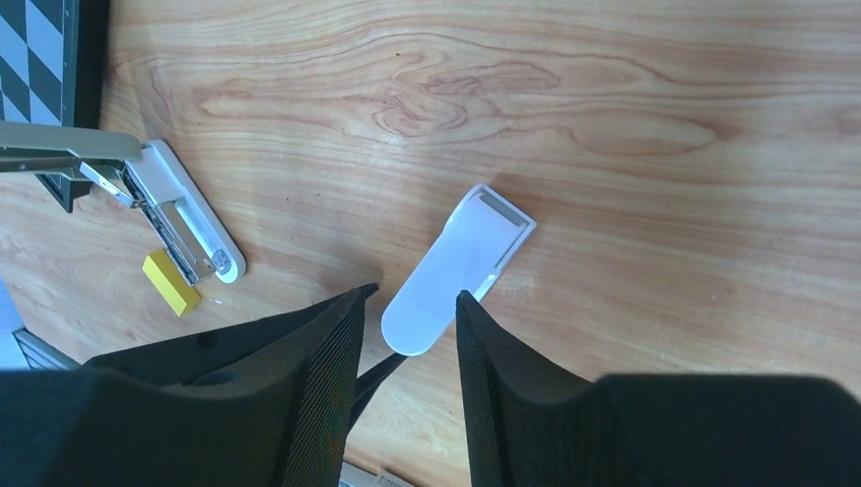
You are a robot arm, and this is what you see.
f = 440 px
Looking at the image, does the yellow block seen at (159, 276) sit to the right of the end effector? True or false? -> false
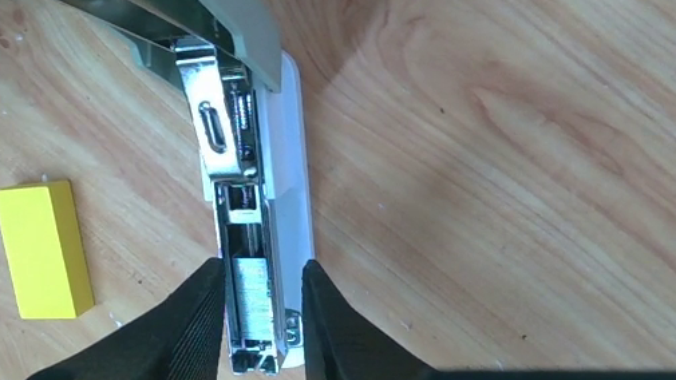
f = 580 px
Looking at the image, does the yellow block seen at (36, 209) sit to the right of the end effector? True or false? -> false
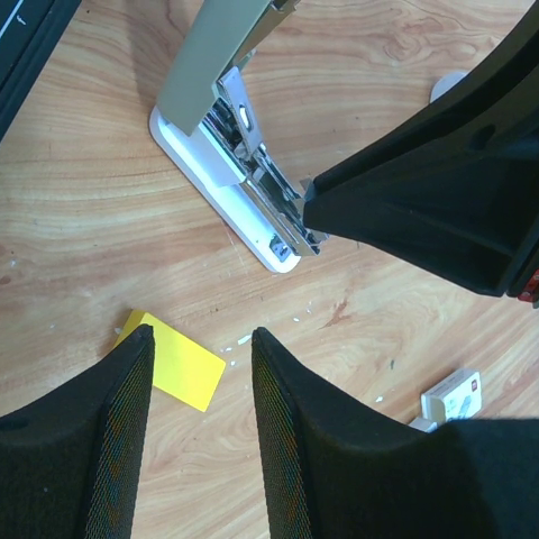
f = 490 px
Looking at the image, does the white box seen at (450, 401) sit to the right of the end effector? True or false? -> true
